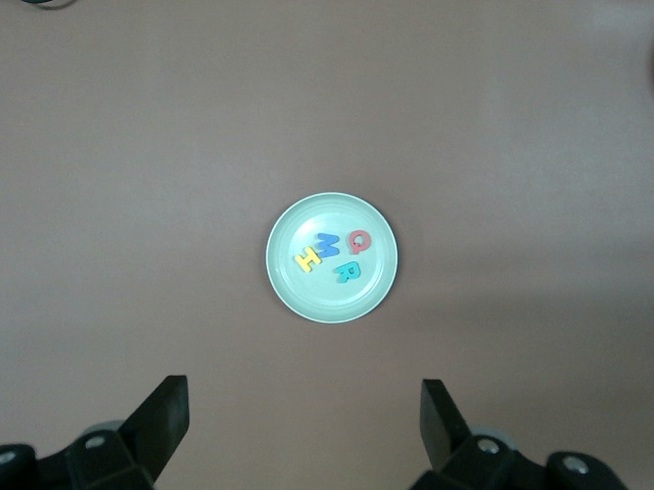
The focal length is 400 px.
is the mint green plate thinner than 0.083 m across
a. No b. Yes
a
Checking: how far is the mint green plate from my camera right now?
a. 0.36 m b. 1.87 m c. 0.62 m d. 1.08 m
c
